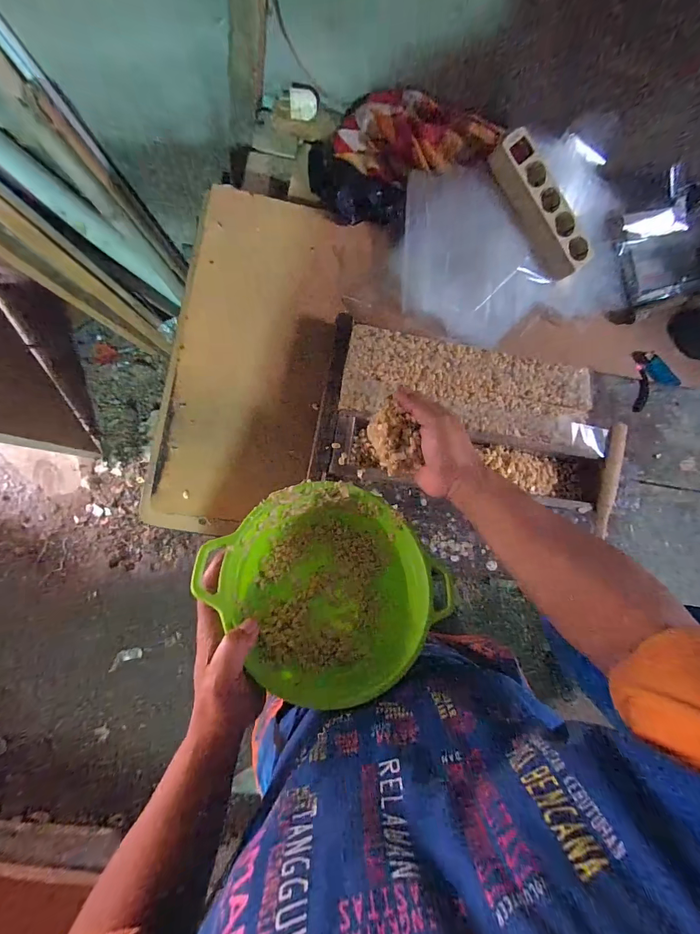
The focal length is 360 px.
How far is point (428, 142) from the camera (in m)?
0.554
